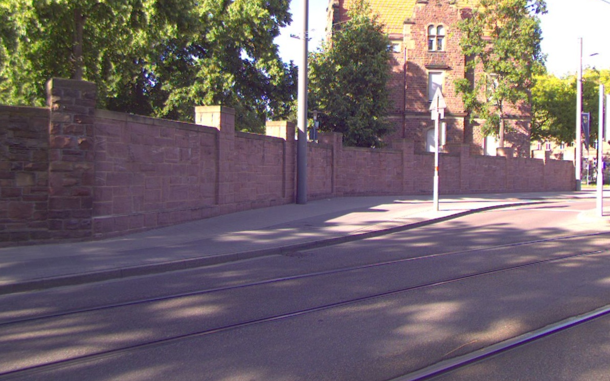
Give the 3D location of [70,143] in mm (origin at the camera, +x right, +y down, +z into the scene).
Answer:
(-4135, -798, 8882)

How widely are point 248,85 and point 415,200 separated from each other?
62.9 ft

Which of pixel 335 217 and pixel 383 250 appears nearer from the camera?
pixel 383 250

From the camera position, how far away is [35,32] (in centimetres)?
1795

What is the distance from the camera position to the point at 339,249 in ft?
30.0

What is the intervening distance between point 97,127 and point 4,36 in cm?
810

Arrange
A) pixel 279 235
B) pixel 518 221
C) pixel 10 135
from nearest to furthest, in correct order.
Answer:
pixel 10 135, pixel 279 235, pixel 518 221

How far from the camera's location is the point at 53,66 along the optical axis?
63.0 feet

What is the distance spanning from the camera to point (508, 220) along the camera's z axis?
14017mm

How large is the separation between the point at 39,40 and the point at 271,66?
16275mm

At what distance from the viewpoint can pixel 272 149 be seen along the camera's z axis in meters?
16.0

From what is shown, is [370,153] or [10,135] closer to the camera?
[10,135]

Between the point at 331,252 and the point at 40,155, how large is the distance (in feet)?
17.4

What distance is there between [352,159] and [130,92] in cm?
2063

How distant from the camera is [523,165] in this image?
1272 inches

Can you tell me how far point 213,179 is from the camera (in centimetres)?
1292

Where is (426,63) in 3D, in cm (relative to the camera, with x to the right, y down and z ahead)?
(1044, -1052, 4285)

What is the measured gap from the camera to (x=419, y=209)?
629 inches

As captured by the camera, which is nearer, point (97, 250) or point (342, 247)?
point (97, 250)

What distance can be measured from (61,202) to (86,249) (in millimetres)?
1387

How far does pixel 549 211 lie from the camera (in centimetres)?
1673

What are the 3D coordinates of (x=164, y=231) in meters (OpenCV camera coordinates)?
(-2.74, 0.77, 9.87)

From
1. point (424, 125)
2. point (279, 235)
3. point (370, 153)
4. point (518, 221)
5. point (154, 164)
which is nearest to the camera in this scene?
point (279, 235)
